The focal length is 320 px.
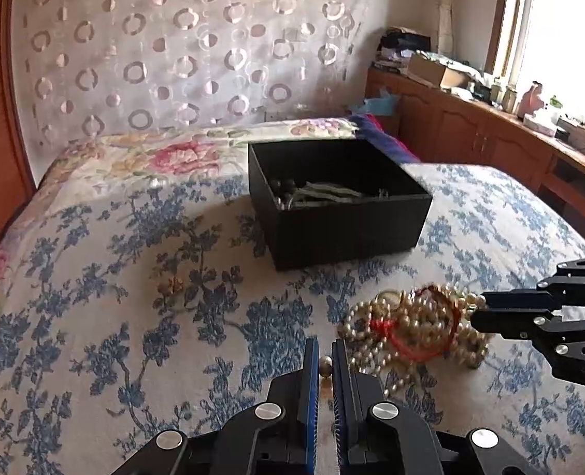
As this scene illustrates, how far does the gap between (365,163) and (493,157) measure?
1.353 m

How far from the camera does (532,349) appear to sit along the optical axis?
0.182m

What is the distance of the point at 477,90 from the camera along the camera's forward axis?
151.4 centimetres

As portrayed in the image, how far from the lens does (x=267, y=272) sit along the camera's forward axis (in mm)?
241

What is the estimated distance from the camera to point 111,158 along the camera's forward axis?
1.090 meters

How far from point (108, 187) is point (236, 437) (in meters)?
1.065

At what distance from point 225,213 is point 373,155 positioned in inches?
6.29

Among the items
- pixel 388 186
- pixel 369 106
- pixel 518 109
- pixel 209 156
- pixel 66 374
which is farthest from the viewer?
pixel 369 106

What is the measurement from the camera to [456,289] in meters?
0.232

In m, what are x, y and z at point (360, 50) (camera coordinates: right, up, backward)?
(0.452, 1.368, -1.987)

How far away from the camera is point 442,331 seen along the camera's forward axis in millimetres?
181

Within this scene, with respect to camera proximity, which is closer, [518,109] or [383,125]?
[518,109]

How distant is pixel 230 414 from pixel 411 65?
213.5 centimetres

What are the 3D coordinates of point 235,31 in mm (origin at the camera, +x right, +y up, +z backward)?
(-390, 1306, -1694)

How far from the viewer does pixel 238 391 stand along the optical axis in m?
0.163

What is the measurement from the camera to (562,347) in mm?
111

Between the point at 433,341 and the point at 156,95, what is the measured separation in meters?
2.103

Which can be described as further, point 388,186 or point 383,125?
point 383,125

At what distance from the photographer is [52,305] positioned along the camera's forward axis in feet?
0.662

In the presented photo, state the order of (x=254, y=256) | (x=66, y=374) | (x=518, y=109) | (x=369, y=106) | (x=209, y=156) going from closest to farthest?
(x=66, y=374), (x=254, y=256), (x=209, y=156), (x=518, y=109), (x=369, y=106)

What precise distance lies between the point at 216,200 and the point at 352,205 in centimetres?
15.9

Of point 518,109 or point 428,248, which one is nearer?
point 428,248

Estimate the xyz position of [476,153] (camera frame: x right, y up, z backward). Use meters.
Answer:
(0.922, 0.453, -1.392)
